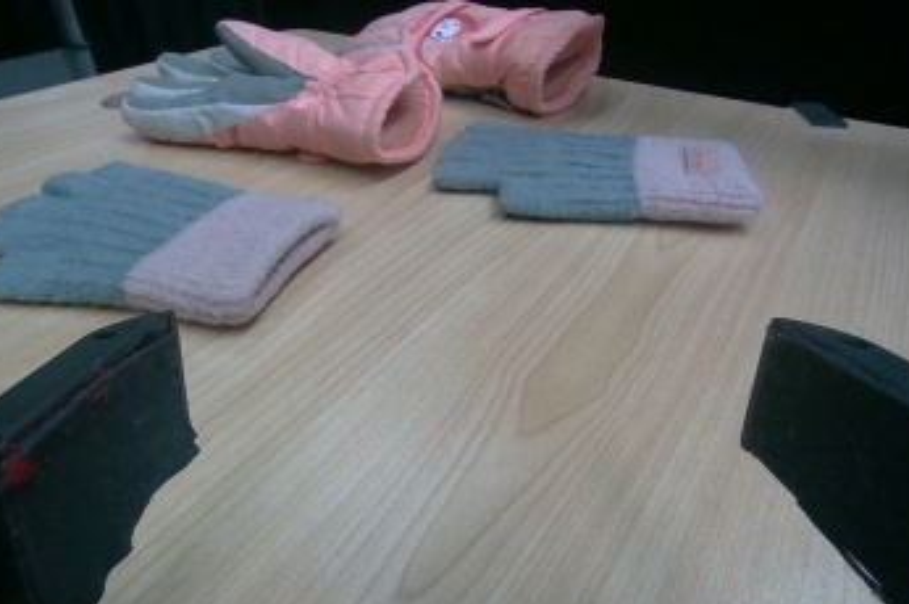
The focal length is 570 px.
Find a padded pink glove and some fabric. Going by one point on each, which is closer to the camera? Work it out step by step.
Padded pink glove: pixel (521, 51), depth ≈ 35.9 cm
Fabric: pixel (135, 237), depth ≈ 23.9 cm
Comparison: 23.9 < 35.9
Closer to the camera: fabric
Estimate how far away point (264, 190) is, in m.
0.30
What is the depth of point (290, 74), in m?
0.34
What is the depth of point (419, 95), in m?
0.32
